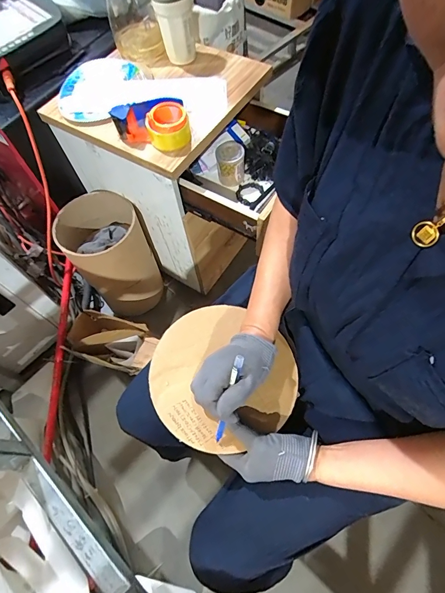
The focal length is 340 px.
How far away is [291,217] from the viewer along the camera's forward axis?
449mm

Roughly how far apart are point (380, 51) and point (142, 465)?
1014 millimetres

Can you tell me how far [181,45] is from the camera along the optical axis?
82.6cm

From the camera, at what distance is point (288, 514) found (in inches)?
16.48

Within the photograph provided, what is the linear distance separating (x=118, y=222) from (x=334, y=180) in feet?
2.791

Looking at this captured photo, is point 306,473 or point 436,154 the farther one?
point 306,473

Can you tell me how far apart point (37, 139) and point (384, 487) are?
100.5 centimetres

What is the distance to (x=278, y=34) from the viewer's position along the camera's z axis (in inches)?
74.57

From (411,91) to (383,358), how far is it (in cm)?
19.6

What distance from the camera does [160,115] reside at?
714mm

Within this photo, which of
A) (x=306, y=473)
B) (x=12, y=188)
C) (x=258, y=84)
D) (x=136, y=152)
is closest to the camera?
(x=306, y=473)

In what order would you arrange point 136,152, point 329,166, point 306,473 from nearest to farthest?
point 329,166 → point 306,473 → point 136,152

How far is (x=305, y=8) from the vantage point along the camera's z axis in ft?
6.217

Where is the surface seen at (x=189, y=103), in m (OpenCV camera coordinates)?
(-0.080, -0.465, 0.825)

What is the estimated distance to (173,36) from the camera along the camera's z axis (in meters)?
0.808

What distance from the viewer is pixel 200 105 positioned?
832mm

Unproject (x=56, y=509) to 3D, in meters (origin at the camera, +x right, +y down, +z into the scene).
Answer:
(-0.305, 0.391, 0.630)

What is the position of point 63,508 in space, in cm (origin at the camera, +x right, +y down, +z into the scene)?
(-29.3, 39.1, 63.1)

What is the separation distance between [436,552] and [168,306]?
973 millimetres

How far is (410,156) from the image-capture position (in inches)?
8.92

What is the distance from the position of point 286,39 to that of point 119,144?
1.545 meters

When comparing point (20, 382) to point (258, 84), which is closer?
point (258, 84)

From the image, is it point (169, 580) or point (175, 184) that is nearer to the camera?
point (175, 184)
